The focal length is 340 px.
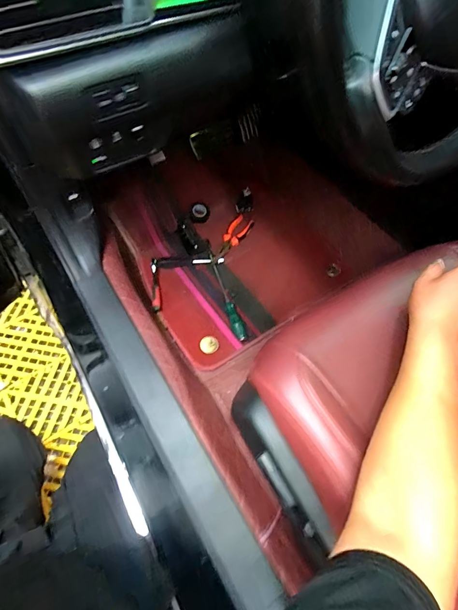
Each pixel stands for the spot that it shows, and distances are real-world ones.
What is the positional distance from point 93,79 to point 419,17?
26.4cm

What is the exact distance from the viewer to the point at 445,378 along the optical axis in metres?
0.365

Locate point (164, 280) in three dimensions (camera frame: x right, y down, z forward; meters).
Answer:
(-0.165, -0.062, 0.856)

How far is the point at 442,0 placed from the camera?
0.258 m

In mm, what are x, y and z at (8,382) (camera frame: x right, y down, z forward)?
(-636, 224, 972)

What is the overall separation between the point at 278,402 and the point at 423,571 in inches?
9.05

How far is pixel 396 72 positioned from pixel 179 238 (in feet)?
2.250

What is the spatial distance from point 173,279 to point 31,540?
572 mm

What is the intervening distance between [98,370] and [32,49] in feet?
2.530

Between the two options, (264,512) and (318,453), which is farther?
(264,512)

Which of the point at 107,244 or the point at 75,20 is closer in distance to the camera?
the point at 75,20

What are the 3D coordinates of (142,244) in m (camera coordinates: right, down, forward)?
(-0.230, -0.160, 0.899)

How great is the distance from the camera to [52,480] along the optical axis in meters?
0.834

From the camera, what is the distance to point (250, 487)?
54.3cm

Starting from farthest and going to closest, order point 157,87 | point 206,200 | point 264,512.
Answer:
point 206,200 → point 264,512 → point 157,87

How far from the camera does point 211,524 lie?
1.577ft

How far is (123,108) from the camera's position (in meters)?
0.323

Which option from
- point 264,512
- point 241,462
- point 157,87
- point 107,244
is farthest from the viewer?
point 107,244

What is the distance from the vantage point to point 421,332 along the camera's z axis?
407mm

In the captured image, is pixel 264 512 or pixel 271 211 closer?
pixel 264 512

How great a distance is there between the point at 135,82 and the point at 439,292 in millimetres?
410

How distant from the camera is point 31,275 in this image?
2.810ft

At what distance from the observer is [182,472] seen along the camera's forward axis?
0.517m
